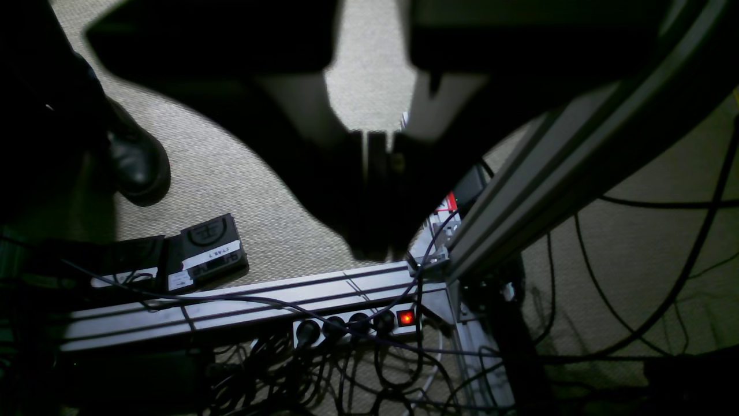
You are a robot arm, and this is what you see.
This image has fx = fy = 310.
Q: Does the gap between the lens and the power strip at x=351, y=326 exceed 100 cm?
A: no
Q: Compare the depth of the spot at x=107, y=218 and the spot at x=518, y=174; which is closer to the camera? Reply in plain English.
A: The spot at x=518, y=174, I think.
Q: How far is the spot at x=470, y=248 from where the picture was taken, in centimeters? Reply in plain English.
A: Roughly 42.6 cm.
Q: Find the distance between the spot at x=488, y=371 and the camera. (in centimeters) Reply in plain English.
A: It's 48.7 cm away.
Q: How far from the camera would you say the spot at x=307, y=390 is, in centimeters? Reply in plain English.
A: The depth is 48.2 cm.
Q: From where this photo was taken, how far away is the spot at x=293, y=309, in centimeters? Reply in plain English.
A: Somewhere near 50.5 cm.
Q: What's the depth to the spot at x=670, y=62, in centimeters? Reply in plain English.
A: Approximately 15.7 cm.
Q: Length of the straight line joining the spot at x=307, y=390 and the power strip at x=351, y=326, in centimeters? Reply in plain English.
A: ~11.3 cm
